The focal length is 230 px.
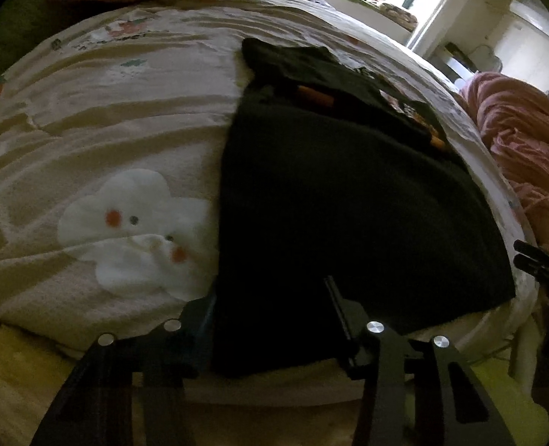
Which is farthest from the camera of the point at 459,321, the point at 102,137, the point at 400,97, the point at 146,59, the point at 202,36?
the point at 400,97

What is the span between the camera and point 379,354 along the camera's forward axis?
0.195ft

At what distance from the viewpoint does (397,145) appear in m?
0.21

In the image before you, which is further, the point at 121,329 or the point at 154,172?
the point at 154,172

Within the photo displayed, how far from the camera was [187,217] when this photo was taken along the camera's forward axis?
123 mm

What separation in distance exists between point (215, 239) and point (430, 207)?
198mm

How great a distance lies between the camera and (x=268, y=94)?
195mm

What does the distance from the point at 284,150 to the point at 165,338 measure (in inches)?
5.07

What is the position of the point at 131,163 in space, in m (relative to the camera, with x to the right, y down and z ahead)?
(-0.089, -0.038, 0.123)

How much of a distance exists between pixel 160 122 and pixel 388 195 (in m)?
0.19

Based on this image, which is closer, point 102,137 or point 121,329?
point 121,329

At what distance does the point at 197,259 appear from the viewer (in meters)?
0.12

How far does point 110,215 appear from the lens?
0.10 m

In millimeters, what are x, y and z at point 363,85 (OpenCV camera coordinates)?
(141, -217, 301)

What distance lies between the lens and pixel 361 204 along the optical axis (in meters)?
0.15

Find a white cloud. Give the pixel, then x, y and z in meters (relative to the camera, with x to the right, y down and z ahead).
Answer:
[136, 235], at (-0.073, 0.006, 0.107)

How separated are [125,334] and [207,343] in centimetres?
5.1

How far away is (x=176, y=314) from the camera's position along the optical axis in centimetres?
9.9
